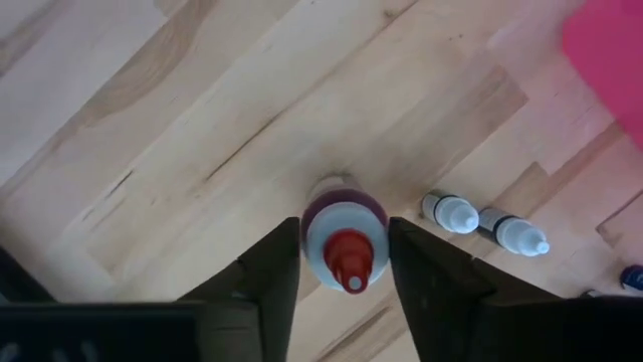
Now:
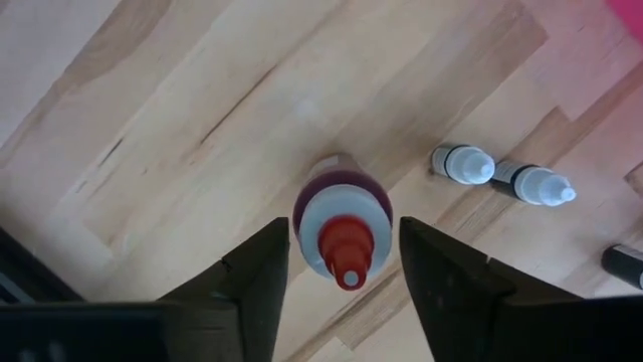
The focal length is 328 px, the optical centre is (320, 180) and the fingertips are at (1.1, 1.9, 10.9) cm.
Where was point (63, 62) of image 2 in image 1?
[83, 98]
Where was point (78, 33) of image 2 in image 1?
[100, 73]
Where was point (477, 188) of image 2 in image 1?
[462, 235]
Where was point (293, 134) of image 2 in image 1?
[296, 174]
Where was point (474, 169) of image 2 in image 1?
[460, 219]
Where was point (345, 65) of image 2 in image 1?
[347, 114]
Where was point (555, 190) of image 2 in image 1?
[531, 242]
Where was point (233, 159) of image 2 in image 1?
[237, 195]
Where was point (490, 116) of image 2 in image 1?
[477, 167]
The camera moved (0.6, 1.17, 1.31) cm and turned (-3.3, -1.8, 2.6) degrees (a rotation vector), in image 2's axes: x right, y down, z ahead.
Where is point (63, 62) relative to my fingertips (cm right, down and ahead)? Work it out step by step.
In image 1: (83, 98)
Lens distortion: small
Corrected for the turn = (83, 98) rotated by (3.3, 1.8, -2.6) degrees = (91, 90)
Shift in x = 91 − 63 = 28 px
Pixels from centre = 91 − 320 = -229 px
Depth = (focal length × move right − pixels from centre × move ahead) ÷ shift = (328 × 0.6 − (-229) × 1.31) ÷ 28 = (196.8 − (-299.99)) ÷ 28 = 496.79 ÷ 28 = 17.7 cm
Right of the camera ≈ -14.0 cm
Down from the camera ≈ -6.5 cm
From the fingertips = (right, down, depth) − fingertips = (-14.0, -6.5, 17.7) − (1.1, 1.9, 10.9) = (-15.1, -8.4, 6.8) cm
Between the fingers? no
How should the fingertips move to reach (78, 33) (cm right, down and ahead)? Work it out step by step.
In image 1: (100, 73)
Lens distortion: small
Corrected for the turn = (100, 73) rotated by (3.3, 1.8, -2.6) degrees = (106, 64)
Shift in y = 64 − 33 = 31 px
Pixels from centre = 64 − 180 = -116 px
Depth = (focal length × move down − pixels from centre × move ahead) ÷ shift = (328 × 1.17 − (-116) × 1.31) ÷ 31 = (383.76 − (-151.96)) ÷ 31 = 535.72 ÷ 31 = 17.3 cm
Right of the camera = (x − centre x) × depth ÷ focal length = (78 − 320) × 17.3 ÷ 328 = -12.8 cm
Down from the camera = (y − centre y) × depth ÷ focal length = (33 − 180) × 17.3 ÷ 328 = -7.8 cm
From the fingertips = (right, down, depth) − fingertips = (-12.8, -7.8, 17.3) − (1.1, 1.9, 10.9) = (-13.9, -9.7, 6.4) cm
Between the fingers? no
